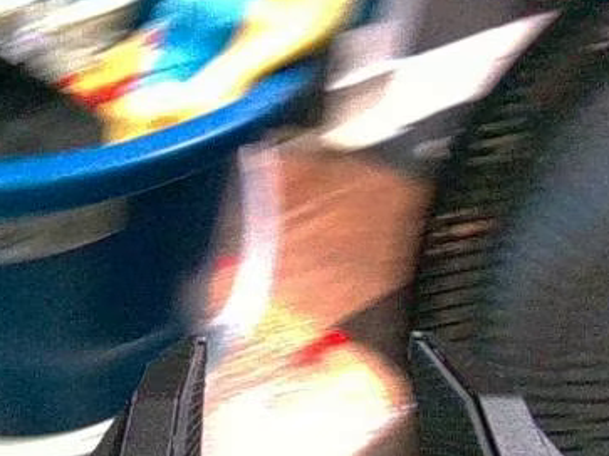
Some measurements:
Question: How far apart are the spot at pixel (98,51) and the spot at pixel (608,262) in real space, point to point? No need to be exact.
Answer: Somewhere around 11 inches.

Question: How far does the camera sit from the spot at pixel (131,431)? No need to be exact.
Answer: 3 inches, roughly.

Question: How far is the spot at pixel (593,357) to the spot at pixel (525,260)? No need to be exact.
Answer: 2 inches

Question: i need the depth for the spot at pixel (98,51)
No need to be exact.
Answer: It's about 15 inches away.

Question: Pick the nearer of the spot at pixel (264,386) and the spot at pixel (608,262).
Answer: Going with the spot at pixel (608,262).

